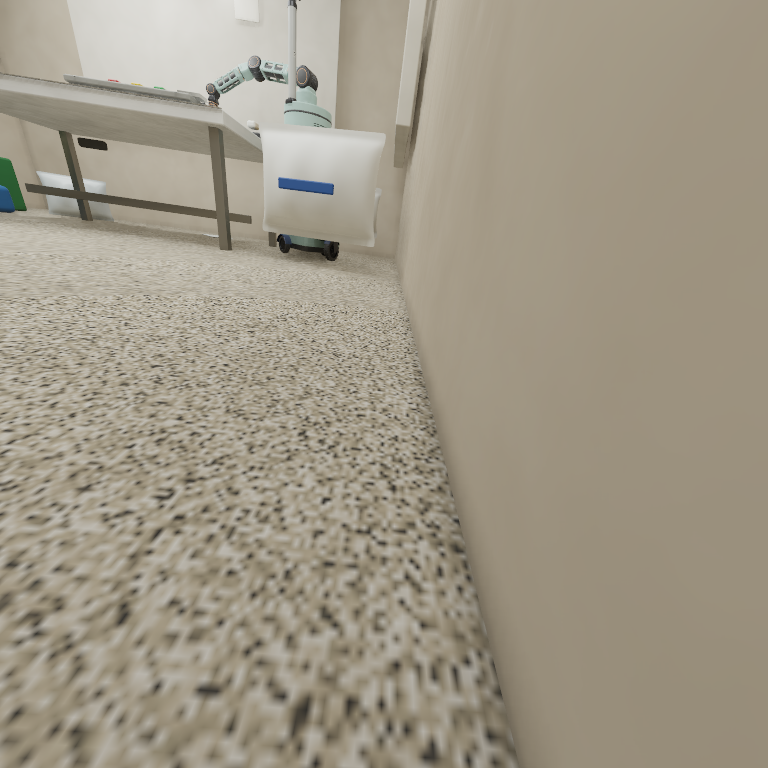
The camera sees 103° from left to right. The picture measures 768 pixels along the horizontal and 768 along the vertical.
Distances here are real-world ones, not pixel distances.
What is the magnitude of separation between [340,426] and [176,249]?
2.03 m

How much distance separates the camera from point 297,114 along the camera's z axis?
2.12m

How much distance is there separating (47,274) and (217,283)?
43.9 cm

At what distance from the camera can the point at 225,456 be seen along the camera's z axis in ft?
1.04

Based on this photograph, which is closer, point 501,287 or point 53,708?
point 53,708

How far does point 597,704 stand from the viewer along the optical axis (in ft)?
0.36

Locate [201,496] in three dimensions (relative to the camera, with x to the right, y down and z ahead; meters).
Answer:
(-0.161, 0.099, 0.269)

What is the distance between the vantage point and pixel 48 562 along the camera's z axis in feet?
0.68

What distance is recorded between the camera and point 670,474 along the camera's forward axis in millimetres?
95

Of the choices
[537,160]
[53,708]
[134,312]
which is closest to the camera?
[53,708]

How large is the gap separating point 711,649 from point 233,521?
0.27 m

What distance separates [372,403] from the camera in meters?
0.46

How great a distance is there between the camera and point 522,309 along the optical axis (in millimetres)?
209

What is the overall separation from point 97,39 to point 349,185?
358.2cm

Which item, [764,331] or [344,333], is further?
[344,333]

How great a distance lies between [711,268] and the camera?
0.09 metres

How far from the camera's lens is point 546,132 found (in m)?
0.21

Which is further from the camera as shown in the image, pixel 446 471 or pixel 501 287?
pixel 446 471

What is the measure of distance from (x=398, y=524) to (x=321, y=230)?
77.64 inches

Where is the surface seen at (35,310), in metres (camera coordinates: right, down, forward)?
(-0.709, -0.150, 0.622)

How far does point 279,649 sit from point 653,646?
184 mm

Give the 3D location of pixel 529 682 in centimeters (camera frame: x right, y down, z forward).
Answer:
(7.2, 14.8, 15.1)

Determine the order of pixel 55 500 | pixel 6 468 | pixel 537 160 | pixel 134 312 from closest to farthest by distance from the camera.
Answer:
pixel 537 160, pixel 55 500, pixel 6 468, pixel 134 312
